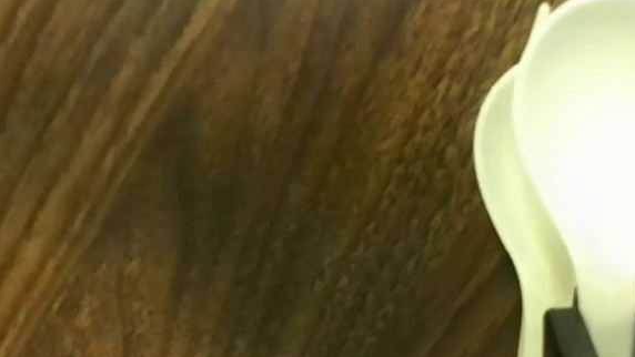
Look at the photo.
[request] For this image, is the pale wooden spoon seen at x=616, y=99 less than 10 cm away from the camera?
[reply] no
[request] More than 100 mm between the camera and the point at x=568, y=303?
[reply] yes
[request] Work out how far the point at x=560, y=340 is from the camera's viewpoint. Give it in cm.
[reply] I'd estimate 14.5 cm.
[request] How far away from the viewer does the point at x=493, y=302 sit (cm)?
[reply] Close to 20.9 cm.
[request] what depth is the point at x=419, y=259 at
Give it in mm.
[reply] The point at x=419, y=259 sits about 208 mm away.
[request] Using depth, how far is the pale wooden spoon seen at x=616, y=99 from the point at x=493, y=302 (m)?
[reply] Somewhere around 0.073 m.
